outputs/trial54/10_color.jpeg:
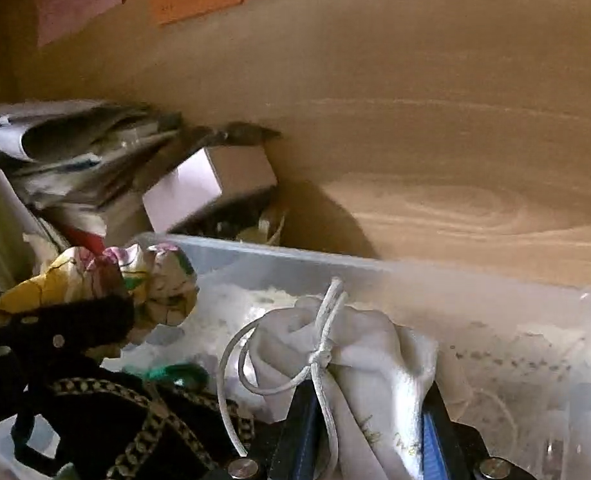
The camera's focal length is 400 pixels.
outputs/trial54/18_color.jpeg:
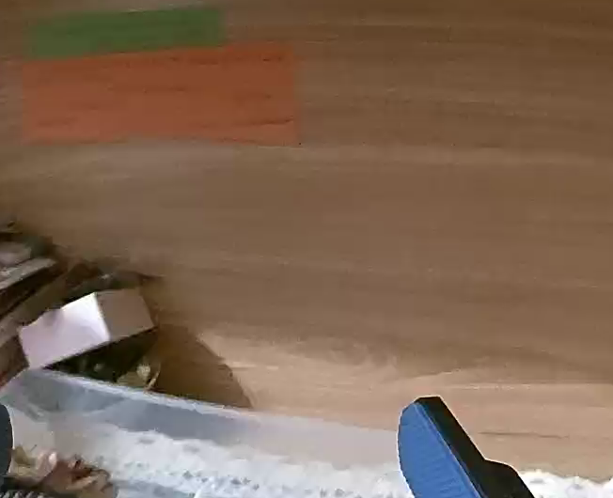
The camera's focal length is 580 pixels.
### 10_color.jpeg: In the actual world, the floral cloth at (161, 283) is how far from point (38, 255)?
8 in

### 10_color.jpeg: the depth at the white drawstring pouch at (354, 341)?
4 in

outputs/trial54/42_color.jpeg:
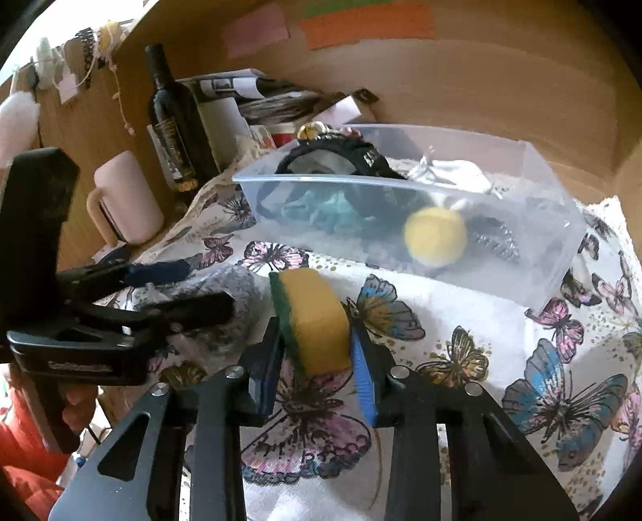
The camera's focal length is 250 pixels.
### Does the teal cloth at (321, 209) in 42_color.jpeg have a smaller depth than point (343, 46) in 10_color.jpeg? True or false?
True

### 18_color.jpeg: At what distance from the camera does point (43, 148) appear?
16 in

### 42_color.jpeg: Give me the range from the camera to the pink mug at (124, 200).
11 in

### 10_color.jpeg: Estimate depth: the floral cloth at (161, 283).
6 in

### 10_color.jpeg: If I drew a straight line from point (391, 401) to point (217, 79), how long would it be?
10 in

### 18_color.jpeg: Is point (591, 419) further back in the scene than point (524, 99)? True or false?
True

